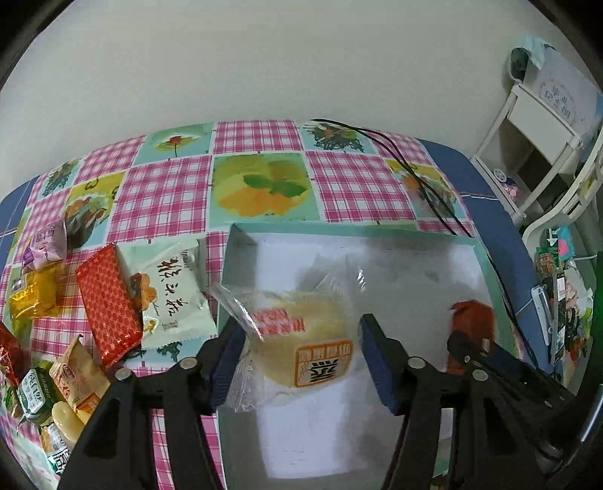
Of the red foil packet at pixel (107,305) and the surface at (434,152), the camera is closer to the red foil packet at pixel (107,305).
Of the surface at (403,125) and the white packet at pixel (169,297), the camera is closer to the white packet at pixel (169,297).
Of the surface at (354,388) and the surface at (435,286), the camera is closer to the surface at (354,388).
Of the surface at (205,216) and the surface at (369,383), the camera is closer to the surface at (369,383).
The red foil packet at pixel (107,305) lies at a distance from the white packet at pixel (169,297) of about 7.2cm.
